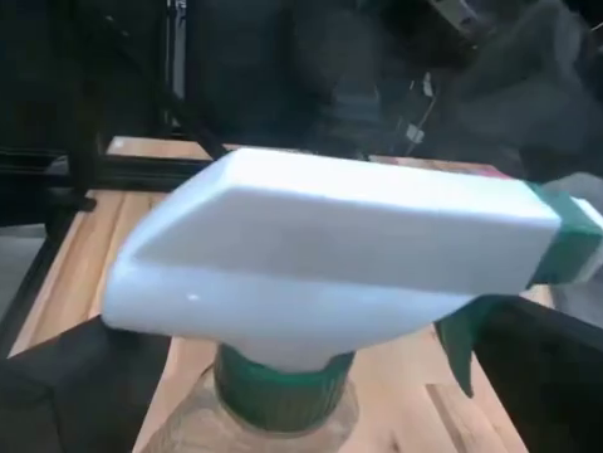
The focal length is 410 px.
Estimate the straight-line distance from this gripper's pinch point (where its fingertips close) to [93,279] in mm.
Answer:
385

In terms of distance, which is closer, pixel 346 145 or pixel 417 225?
pixel 417 225

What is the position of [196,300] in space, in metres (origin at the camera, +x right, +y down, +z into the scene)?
(-0.020, 0.014, 0.076)

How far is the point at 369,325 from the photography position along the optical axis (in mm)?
80

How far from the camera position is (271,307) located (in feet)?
0.253

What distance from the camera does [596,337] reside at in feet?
0.249

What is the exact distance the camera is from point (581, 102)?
0.598ft

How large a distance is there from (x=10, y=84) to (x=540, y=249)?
24.86 inches

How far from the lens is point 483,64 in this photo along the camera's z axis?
0.192m

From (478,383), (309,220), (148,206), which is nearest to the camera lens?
(309,220)

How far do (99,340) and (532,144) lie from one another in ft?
0.605

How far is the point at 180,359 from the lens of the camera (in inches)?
14.08

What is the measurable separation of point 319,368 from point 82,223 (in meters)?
0.497

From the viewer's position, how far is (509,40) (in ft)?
0.610

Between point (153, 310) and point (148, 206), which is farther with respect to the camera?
point (148, 206)

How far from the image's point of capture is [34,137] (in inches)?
21.69

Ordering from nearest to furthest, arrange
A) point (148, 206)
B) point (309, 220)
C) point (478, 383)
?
1. point (309, 220)
2. point (478, 383)
3. point (148, 206)

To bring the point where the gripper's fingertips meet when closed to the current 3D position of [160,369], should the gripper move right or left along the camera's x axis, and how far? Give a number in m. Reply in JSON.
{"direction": "left", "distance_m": 0.038}

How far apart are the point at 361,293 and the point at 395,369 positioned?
1.133 ft

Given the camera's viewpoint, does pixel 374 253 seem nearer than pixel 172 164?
Yes

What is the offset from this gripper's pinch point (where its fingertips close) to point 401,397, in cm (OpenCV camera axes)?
(8.4, 13.3, 25.7)

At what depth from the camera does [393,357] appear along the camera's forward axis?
40.2 centimetres

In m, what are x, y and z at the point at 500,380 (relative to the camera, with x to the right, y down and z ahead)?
(0.045, 0.035, 0.093)

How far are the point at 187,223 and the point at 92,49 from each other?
531 millimetres

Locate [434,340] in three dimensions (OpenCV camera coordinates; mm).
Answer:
(138, 119, 431)

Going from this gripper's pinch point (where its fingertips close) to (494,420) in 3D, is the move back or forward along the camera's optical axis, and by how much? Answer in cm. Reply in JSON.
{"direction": "forward", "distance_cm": 25.3}
